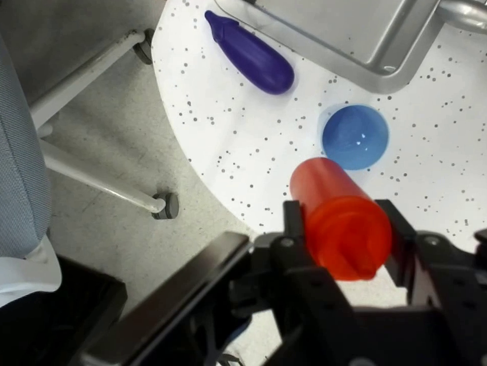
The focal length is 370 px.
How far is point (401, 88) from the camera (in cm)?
31.1
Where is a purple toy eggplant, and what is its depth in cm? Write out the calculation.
Location: (261, 64)
Edge pixels: (210, 25), (290, 87)
Size in the image = √((290 − 210)² + (87 − 25)²) = 101 px
Physical size ≈ 7.8 cm
Distance = focal length × physical size / size in the image = 370 × 7.8 / 101 = 28.6 cm
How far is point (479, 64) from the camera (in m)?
0.309
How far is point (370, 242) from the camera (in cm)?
14.2
